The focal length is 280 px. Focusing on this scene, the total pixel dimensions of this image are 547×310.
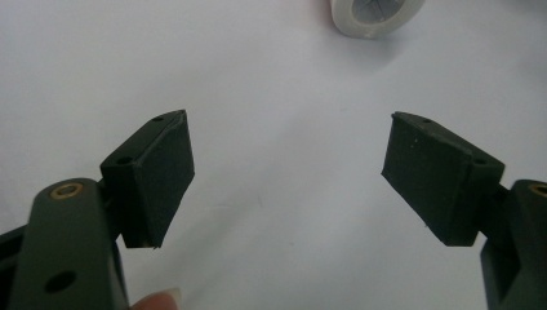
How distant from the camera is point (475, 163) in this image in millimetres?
73

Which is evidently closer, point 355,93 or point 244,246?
point 244,246

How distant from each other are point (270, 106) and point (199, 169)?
0.06 m

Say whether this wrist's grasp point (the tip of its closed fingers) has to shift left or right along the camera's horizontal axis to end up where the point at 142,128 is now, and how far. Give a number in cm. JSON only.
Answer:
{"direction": "left", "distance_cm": 4.8}

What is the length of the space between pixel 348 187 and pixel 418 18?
163 millimetres

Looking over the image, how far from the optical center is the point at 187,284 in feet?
0.43

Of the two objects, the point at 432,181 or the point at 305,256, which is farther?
the point at 305,256

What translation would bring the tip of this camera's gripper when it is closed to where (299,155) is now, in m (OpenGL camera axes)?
(0.011, -0.005, -0.057)

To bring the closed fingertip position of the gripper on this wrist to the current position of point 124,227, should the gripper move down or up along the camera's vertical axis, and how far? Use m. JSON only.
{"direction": "down", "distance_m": 0.025}

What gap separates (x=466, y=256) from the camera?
0.516ft

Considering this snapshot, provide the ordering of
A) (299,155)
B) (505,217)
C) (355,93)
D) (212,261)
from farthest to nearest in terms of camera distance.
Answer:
(355,93) → (299,155) → (212,261) → (505,217)

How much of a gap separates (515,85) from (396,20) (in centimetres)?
10.9

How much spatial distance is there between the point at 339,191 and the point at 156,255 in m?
0.10

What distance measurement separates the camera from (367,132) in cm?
17.7

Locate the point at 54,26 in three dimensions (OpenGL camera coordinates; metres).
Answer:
(-0.135, 0.080, -0.172)

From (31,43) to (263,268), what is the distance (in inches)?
7.35

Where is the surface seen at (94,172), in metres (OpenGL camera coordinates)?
(-0.092, -0.009, -0.143)

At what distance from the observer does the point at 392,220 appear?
0.16m

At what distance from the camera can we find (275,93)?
0.584 feet

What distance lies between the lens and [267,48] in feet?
0.63

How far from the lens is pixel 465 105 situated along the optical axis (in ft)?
0.65

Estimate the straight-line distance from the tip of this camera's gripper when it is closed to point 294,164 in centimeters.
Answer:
5.6

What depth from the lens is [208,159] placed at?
15.6 cm

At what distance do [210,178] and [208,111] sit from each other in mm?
42

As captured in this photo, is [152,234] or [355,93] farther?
[355,93]

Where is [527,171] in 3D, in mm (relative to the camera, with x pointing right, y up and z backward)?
(169, -11, -185)

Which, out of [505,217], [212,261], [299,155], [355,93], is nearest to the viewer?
[505,217]
